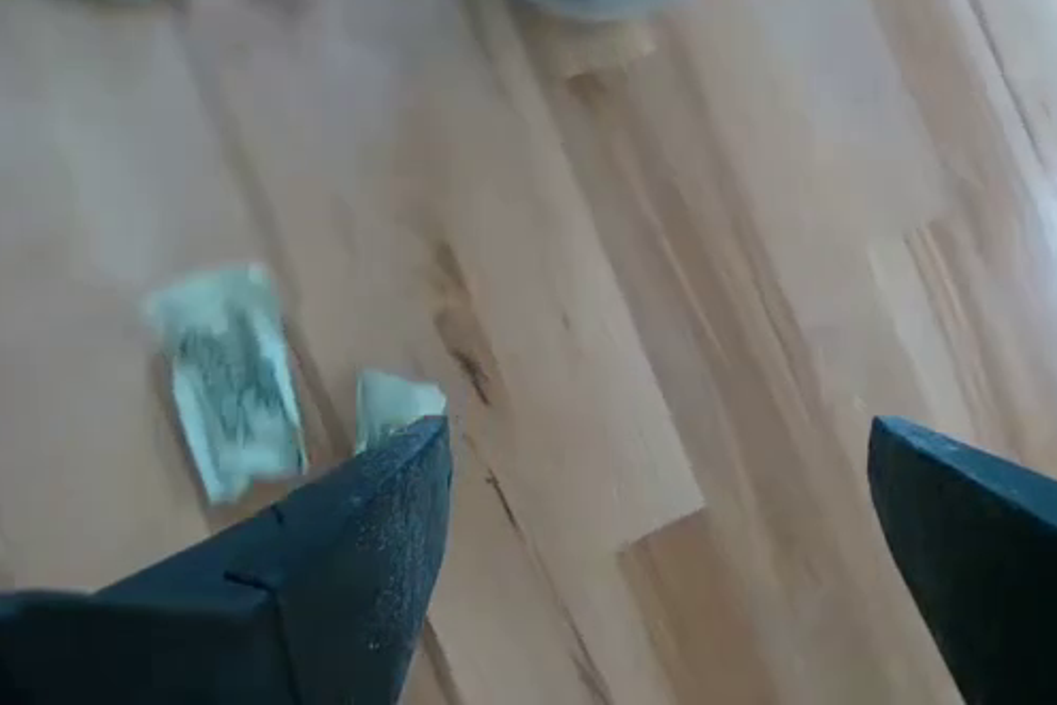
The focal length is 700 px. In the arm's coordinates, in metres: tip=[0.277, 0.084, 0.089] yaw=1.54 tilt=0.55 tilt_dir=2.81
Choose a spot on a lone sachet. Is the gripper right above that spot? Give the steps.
Lone sachet: at (226, 382)
Where the gripper would land: (579, 440)
Gap right in the picture ~ -0.099 m
Gap up in the picture ~ 0.015 m
Picture right, in the arm's axes = (cos(yaw), sin(yaw)) = (cos(1.54), sin(1.54)) = (0.031, 1.000)
Picture up, in the arm's axes = (-sin(yaw), cos(yaw)) = (-1.000, 0.031)
Move = gap right * picture right + gap up * picture up = -0.099 * (0.031, 1.000) + 0.015 * (-1.000, 0.031) = (-0.018, -0.099) m
Goal = tip + move = (0.277, 0.084) + (-0.018, -0.099) = (0.259, -0.015) m
Length of the move = sqrt((-0.018)**2 + (-0.099)**2) = 0.101 m
Lined up (within 0.02 m)? 0.101 >= 0.02, so no
